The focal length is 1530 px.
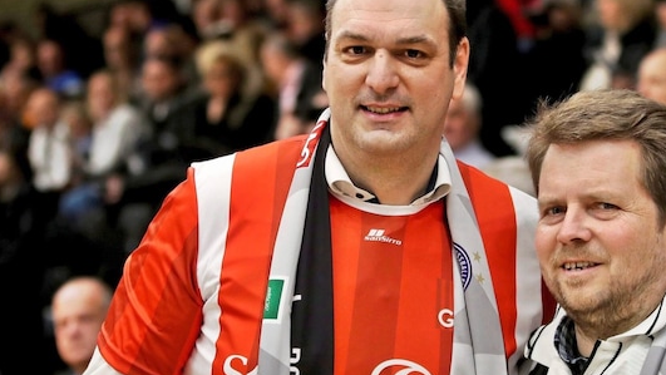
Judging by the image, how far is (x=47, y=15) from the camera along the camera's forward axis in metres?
15.5

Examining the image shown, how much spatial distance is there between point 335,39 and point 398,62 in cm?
14

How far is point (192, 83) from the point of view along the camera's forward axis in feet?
37.7

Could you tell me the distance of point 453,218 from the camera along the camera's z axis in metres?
3.15

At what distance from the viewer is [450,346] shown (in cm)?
304

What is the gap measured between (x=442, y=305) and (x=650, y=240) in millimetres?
499

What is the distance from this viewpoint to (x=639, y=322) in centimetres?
275

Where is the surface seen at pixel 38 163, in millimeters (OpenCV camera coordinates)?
(-2234, -181, 11617)

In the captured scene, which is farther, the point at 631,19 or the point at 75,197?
the point at 75,197

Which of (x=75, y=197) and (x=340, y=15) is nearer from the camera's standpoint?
(x=340, y=15)

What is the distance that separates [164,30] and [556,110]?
9234 mm

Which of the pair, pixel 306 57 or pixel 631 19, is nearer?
pixel 631 19

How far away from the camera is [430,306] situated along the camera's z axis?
3.07 meters

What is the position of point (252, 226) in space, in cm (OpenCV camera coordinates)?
(-16, 8, 310)

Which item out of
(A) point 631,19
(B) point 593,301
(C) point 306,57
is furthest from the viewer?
(C) point 306,57

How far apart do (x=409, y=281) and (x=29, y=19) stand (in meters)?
15.5

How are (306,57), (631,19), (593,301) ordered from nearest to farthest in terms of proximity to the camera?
(593,301) → (631,19) → (306,57)

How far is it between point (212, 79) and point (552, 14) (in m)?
2.16

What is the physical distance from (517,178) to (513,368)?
2.01 metres

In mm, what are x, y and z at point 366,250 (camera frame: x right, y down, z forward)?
(68, 127, 3082)

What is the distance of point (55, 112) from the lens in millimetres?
11800

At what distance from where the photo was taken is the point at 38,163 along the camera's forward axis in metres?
11.6

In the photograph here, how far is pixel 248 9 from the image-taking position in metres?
12.9
